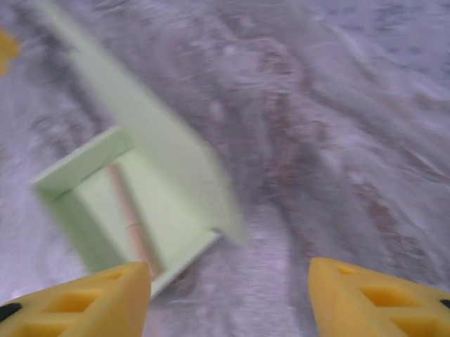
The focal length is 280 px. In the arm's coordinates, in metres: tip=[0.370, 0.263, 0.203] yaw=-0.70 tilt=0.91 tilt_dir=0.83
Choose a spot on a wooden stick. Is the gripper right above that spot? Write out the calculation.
Wooden stick: pixel (143, 245)
Where the gripper would land: (220, 295)
Gap right in the picture ≈ -0.078 m
Gap up in the picture ≈ 0.048 m
Picture right, in the arm's axes = (cos(yaw), sin(yaw)) = (cos(-0.70), sin(-0.70)) = (0.765, -0.644)
Picture up, in the arm's axes = (-sin(yaw), cos(yaw)) = (0.644, 0.765)
Move = gap right × picture right + gap up × picture up = -0.078 × (0.765, -0.644) + 0.048 × (0.644, 0.765) = (-0.029, 0.087) m
Target = tip + move = (0.370, 0.263) + (-0.029, 0.087) = (0.341, 0.350) m
Length of the move = √((-0.029)² + 0.087²) = 0.092 m
Lined up (within 0.02 m)? 0.092 ≥ 0.02, so no
